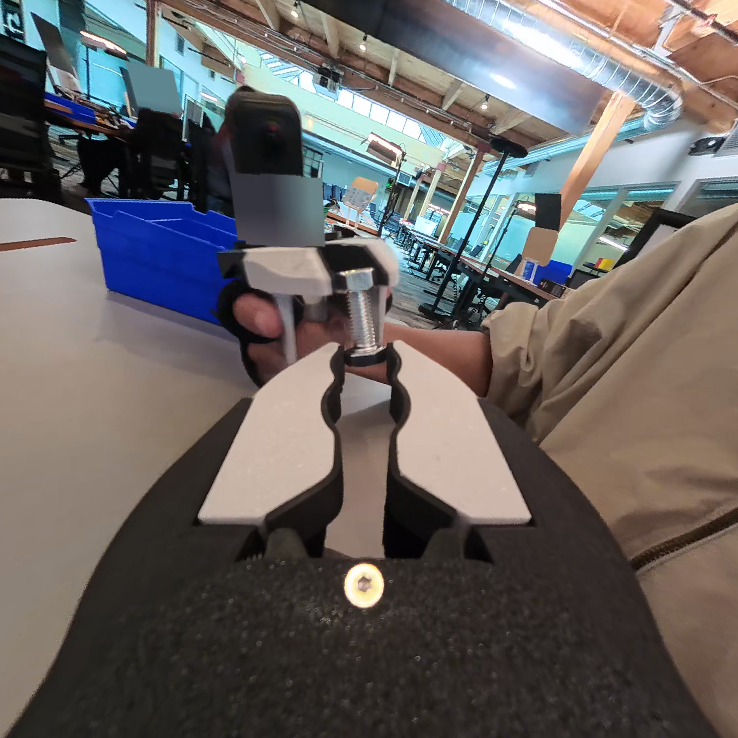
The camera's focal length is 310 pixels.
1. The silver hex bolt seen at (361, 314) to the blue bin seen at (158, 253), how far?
I get 35.9 centimetres.
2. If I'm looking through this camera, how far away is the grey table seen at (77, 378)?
Somewhere near 25.6 centimetres.
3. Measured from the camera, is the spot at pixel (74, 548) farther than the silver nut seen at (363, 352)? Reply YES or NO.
YES
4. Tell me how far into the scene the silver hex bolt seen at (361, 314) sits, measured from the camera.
It's 12.1 centimetres away.
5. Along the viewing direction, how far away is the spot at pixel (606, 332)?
The camera is 32.7 centimetres from the spot at pixel (606, 332).
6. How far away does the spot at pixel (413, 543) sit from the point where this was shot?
Its depth is about 21.3 centimetres.
